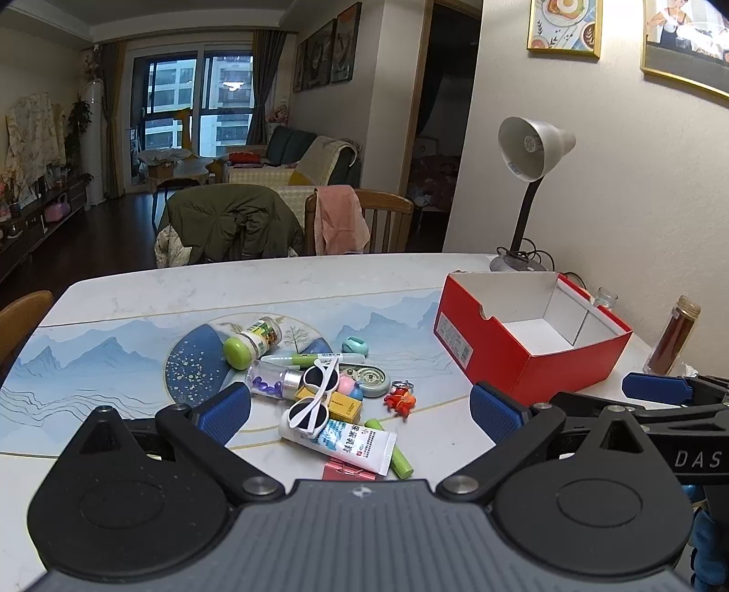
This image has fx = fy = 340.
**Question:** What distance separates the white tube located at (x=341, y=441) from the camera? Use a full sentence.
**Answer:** Along the camera's viewing axis, the white tube located at (x=341, y=441) is 13.0 inches out.

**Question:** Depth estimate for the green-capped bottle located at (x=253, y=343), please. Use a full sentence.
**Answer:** By my estimate, the green-capped bottle located at (x=253, y=343) is 17.0 inches from the camera.

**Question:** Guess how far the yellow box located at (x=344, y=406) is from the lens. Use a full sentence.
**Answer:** The yellow box located at (x=344, y=406) is at a depth of 14.4 inches.

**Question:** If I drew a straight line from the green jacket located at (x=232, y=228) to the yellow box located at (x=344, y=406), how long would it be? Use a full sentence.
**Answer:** A straight line from the green jacket located at (x=232, y=228) to the yellow box located at (x=344, y=406) would be 43.8 inches long.

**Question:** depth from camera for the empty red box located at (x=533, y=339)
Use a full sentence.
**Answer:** By my estimate, the empty red box located at (x=533, y=339) is 22.8 inches from the camera.

